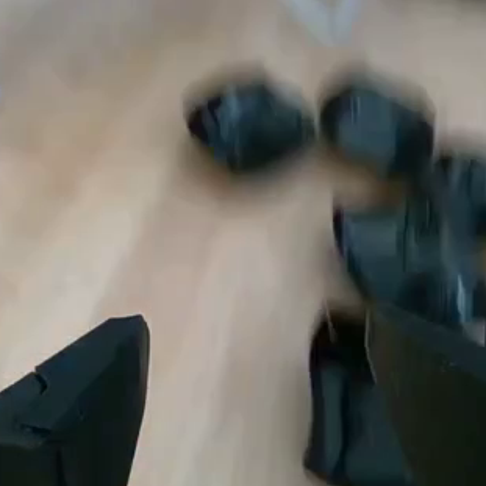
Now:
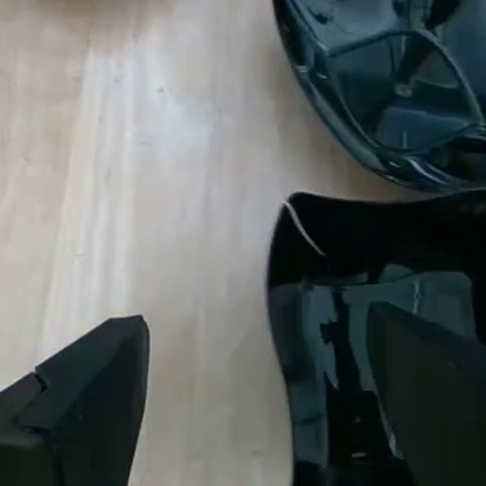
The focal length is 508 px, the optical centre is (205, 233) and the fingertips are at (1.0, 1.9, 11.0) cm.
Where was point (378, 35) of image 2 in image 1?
[385, 250]
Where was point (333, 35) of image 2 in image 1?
[362, 244]
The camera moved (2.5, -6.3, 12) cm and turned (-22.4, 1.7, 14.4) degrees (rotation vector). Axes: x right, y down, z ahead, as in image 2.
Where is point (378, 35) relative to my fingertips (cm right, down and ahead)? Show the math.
In image 1: (385, 250)
Lens distortion: small, but the parallax is too slight for a reliable depth
Depth by eye ≈ 15.9 cm
Right of the camera = (x - centre x) * depth / focal length = (378 - 205) * 15.9 / 508 = 5.4 cm
Down from the camera = (y - centre y) * depth / focal length = (35 - 233) * 15.9 / 508 = -6.2 cm
Offset = (right, down, depth) - fingertips = (5.4, -6.2, 15.9) - (1.0, 1.9, 11.0) = (4.4, -8.1, 4.9) cm
Between the fingers? no
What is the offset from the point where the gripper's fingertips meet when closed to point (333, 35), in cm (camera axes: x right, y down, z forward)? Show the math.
In image 1: (362, 244)
Lens distortion: too large to triangulate
Depth by eye ≈ 16.0 cm
Right of the camera = (x - centre x) * depth / focal length = (333 - 205) * 16.0 / 508 = 4.0 cm
Down from the camera = (y - centre y) * depth / focal length = (35 - 233) * 16.0 / 508 = -6.2 cm
Offset = (right, down, depth) - fingertips = (4.0, -6.2, 16.0) - (1.0, 1.9, 11.0) = (3.0, -8.1, 5.0) cm
Between the fingers? no
